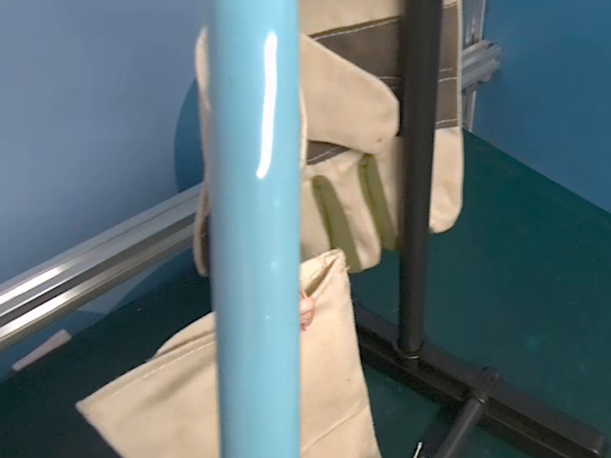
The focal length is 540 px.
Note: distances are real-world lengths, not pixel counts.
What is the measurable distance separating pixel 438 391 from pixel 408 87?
0.845 feet

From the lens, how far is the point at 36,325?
0.521 metres

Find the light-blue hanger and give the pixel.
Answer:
(252, 112)

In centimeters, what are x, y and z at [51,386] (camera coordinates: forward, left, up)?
(52.7, 19.9, -12.6)

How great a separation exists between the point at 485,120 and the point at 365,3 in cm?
56.6

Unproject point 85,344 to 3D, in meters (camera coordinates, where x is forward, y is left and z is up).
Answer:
(0.553, 0.181, -0.099)

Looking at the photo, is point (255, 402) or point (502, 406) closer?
point (255, 402)

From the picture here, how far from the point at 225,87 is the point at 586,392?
474 millimetres

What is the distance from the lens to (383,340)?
1.580 ft

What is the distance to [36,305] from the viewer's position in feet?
1.713

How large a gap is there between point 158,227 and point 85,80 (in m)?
0.126

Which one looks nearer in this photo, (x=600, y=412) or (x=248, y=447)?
(x=248, y=447)

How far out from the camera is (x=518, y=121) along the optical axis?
0.744 m

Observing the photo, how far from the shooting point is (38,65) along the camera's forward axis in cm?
47.5

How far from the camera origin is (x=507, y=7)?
2.256 feet

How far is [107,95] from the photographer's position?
516mm

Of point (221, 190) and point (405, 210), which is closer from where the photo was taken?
point (221, 190)

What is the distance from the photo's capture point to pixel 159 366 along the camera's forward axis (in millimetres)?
212
